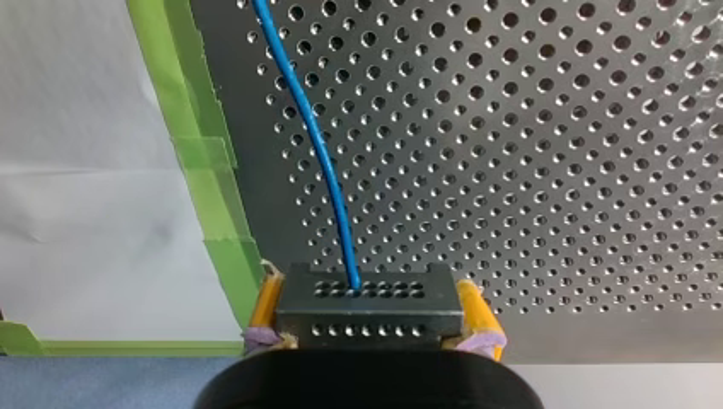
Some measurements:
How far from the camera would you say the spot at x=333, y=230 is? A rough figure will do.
0.39 metres
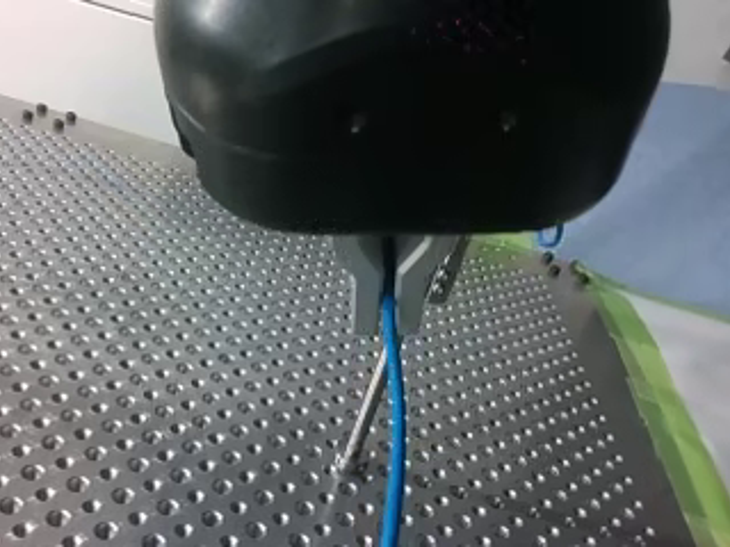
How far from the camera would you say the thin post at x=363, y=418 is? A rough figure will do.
0.34 metres
